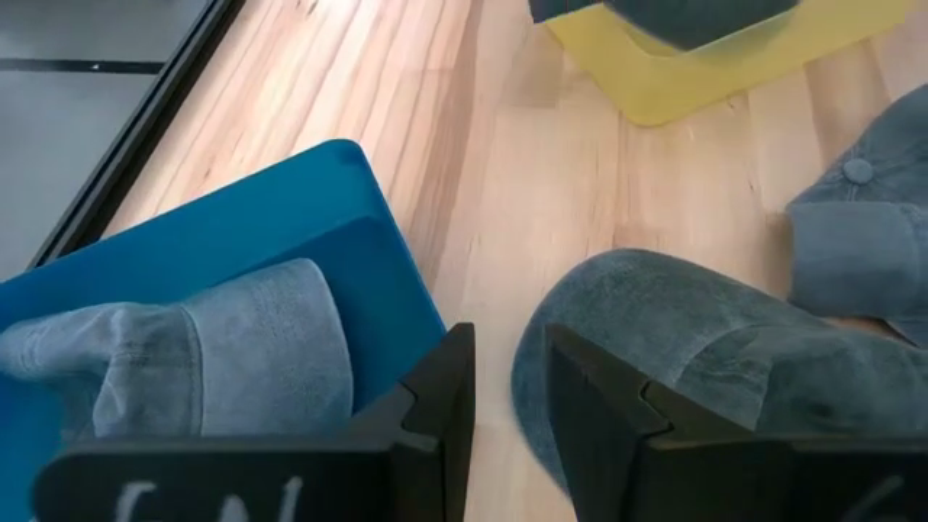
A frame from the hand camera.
<question>Where is the blue bin located at (305,210) left-right relative to the gripper fingers, and how far?</question>
<answer>The sideways correction needed to align the end effector with the blue bin located at (305,210) is 12.1 cm left.</answer>
<question>Where is the grey cap located at (224,363) left-right relative to the gripper fingers, and how far?</question>
<answer>The sideways correction needed to align the end effector with the grey cap located at (224,363) is 14.0 cm left.</answer>
<question>Where is the top button left-right relative to the gripper fingers, and how far?</question>
<answer>The sideways correction needed to align the end effector with the top button is 23.6 cm right.</answer>
<question>Where is the yellow bin located at (659,80) left-right relative to the gripper fingers, and how far?</question>
<answer>The sideways correction needed to align the end effector with the yellow bin located at (659,80) is 12.3 cm right.</answer>
